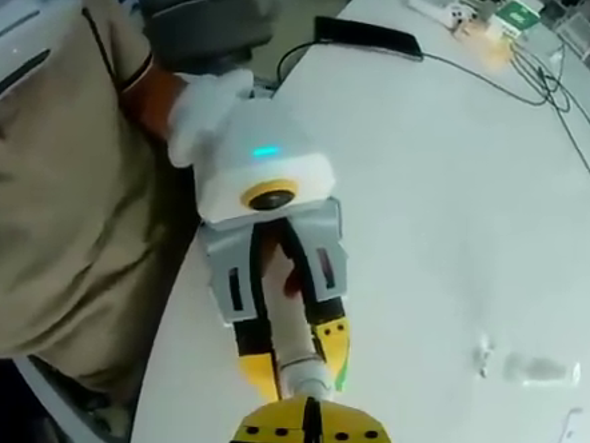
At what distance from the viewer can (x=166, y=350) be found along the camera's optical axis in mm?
201

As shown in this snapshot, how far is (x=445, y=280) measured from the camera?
0.25 m

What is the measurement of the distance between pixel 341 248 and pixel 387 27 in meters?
0.43

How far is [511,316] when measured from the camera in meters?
0.24

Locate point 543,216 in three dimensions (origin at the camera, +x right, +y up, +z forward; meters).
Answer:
(0.355, 0.024, 0.295)

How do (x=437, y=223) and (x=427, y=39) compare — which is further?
(x=427, y=39)

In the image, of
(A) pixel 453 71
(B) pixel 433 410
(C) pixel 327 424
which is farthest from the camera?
(A) pixel 453 71

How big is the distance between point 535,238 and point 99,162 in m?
0.51

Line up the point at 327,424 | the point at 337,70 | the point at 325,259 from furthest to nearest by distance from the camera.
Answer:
the point at 337,70 > the point at 325,259 > the point at 327,424

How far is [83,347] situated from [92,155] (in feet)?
0.59

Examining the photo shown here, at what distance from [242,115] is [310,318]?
0.12m

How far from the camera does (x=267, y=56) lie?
122.0cm

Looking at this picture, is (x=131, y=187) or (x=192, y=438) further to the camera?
(x=131, y=187)

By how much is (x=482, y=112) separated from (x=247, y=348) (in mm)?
437

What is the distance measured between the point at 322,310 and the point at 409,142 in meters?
0.23

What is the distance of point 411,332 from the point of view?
22.7cm

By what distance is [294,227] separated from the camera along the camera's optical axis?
0.18 m

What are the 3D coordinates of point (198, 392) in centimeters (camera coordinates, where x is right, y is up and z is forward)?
(-8.3, -13.6, 19.2)

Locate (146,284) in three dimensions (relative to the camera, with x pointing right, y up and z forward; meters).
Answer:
(-0.148, -0.057, 0.249)

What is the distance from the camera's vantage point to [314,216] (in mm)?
182

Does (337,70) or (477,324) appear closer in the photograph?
(477,324)

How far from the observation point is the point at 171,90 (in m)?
0.29

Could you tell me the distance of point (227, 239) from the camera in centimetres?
17.2
